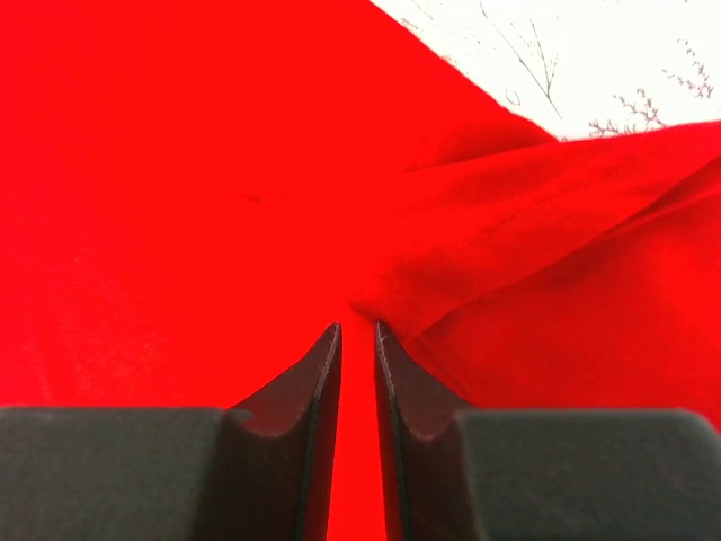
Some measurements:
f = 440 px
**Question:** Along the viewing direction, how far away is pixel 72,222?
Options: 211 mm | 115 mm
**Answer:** 211 mm

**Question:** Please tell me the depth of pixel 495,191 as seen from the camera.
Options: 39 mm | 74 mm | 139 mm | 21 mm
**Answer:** 139 mm

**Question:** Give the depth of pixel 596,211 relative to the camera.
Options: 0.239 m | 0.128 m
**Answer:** 0.128 m

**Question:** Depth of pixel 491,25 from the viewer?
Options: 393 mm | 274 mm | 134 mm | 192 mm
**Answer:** 134 mm

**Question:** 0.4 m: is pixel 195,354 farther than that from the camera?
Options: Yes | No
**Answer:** No

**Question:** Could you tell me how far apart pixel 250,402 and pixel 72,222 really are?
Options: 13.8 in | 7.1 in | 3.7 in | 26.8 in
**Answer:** 7.1 in

